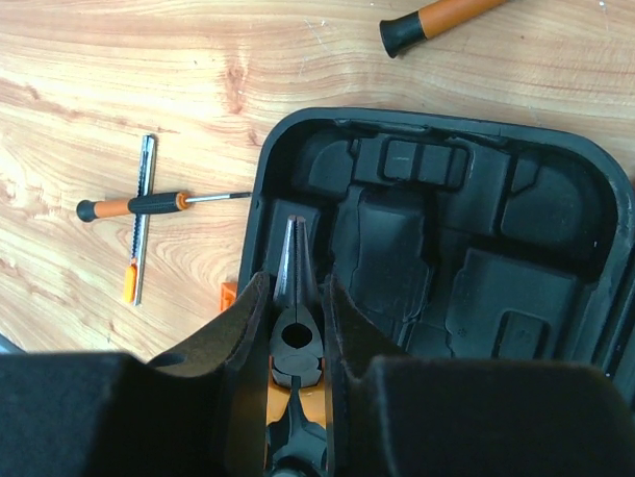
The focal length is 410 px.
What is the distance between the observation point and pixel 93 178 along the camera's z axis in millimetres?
304

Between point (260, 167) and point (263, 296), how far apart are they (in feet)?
0.272

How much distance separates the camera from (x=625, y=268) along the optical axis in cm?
12.5

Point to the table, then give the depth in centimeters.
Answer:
(71, 272), 34.3 centimeters

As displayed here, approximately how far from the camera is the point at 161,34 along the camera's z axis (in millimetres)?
244

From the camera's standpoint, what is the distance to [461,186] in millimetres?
168

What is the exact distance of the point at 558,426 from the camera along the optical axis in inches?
1.20

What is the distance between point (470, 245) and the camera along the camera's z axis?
157 mm

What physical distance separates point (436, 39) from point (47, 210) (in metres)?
0.339

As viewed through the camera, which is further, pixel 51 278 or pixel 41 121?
pixel 51 278

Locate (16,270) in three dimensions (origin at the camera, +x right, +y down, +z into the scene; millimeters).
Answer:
(-295, 31, 393)

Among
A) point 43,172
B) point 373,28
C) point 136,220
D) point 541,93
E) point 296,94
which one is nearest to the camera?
point 541,93

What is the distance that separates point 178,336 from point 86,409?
0.274 m

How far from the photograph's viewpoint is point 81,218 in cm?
28.3

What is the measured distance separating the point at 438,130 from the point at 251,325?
0.331 feet

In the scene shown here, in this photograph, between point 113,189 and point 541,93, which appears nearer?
point 541,93

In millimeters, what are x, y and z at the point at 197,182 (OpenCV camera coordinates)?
(-75, -35, 251)

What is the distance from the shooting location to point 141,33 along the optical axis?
0.253 metres
